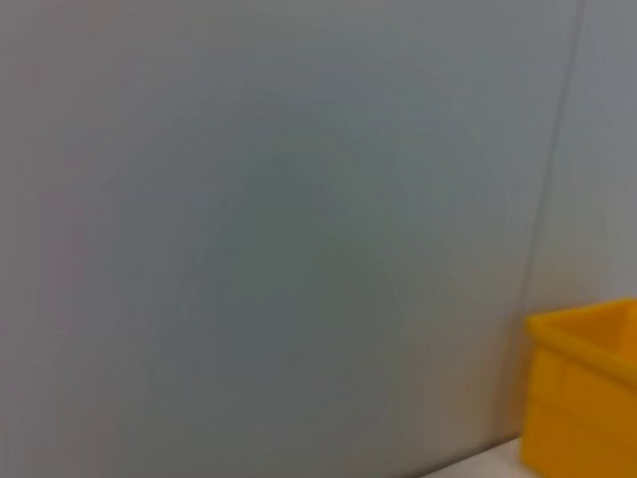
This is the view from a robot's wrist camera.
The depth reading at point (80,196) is twenty-six centimetres.
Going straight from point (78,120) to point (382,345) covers twenty-three centimetres.
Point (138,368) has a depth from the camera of twenty-nine centimetres.
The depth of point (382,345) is thirty-eight centimetres.
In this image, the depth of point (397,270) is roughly thirty-seven centimetres.
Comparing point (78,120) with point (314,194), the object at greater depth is point (314,194).
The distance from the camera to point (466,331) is forty-three centimetres.
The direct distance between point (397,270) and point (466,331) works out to nine centimetres.
